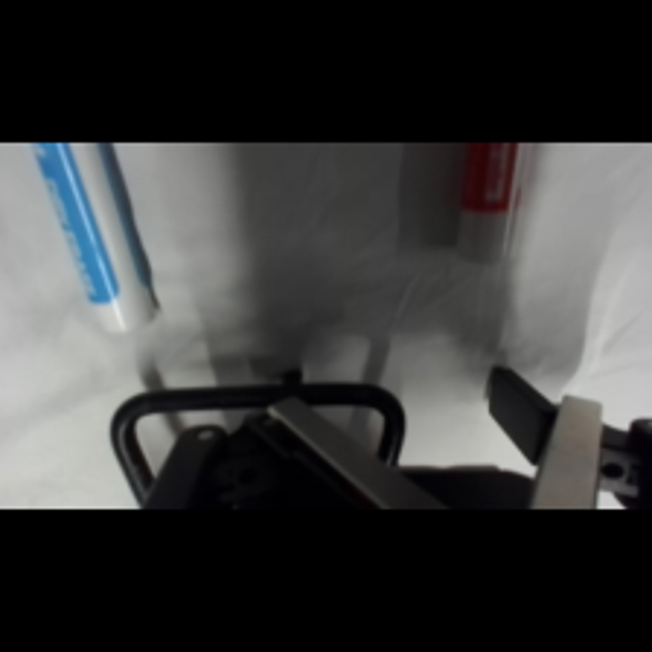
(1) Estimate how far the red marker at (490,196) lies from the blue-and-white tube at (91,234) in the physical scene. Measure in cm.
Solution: 12.2 centimetres
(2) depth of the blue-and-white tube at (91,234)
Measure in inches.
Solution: 4.2 inches
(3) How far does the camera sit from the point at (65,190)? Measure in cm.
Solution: 10.1 centimetres
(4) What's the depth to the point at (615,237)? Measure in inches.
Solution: 5.1 inches
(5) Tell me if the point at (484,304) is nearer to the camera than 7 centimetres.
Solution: no
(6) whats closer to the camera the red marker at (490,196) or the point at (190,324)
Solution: the red marker at (490,196)
